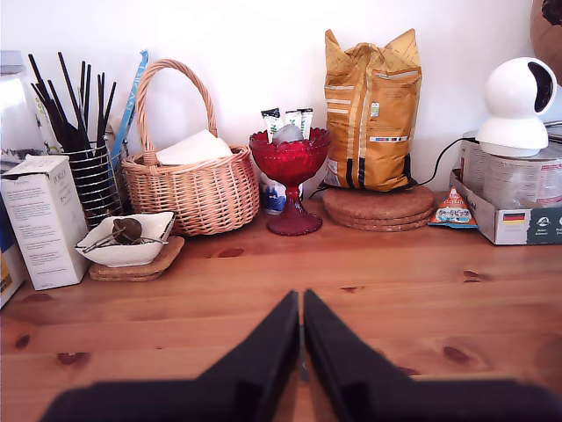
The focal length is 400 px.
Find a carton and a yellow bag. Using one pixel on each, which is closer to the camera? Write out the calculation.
Carton: at (46, 220), depth ~ 46.9 cm
Yellow bag: at (370, 114), depth ~ 61.4 cm
Depths: 46.9 < 61.4
Answer: carton
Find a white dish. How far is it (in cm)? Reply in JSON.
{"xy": [127, 240], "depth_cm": 51.9}
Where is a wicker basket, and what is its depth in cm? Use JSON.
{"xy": [190, 189], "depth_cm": 56.5}
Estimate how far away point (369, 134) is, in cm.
62.4
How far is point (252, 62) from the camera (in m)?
0.675
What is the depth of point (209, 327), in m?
0.416
